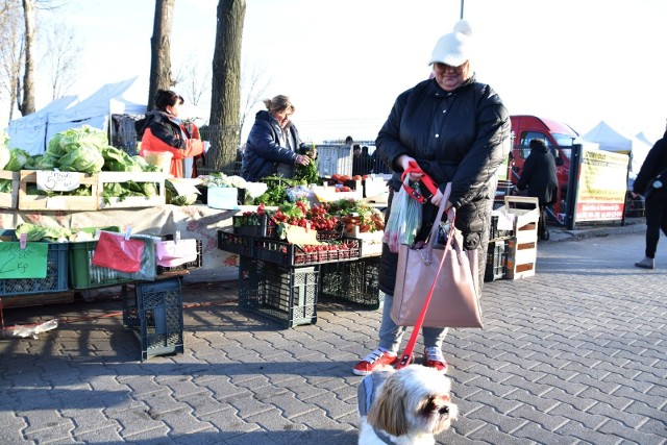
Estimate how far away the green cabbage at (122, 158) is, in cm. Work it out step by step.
Endpoints: (102, 167), (142, 168)
Real size ≈ 34.1 cm
Apparent size = √((142 − 102)² + (168 − 167)²) = 40 px
Focal length ≈ 550 px
Distance from the camera = focal length × real size / apparent size = 550 × 34.1 / 40 = 468.9 cm
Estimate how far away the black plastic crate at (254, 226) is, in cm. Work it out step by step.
Endpoints: (232, 224), (275, 225)
Real size ≈ 38.4 cm
Apparent size = √((275 − 232)² + (225 − 224)²) = 43 px
Distance from the camera = focal length × real size / apparent size = 550 × 38.4 / 43 = 491.2 cm
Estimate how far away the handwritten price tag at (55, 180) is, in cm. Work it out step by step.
Endpoints: (35, 181), (80, 180)
Real size ≈ 35.2 cm
Apparent size = √((80 − 35)² + (181 − 180)²) = 45 px
Distance from the camera = focal length × real size / apparent size = 550 × 35.2 / 45 = 430.2 cm
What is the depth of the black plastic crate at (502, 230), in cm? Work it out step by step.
Endpoints: (493, 215), (493, 239)
Real size ≈ 30.4 cm
Apparent size = 239 − 215 = 24 px
Distance from the camera = focal length × real size / apparent size = 550 × 30.4 / 24 = 696.7 cm
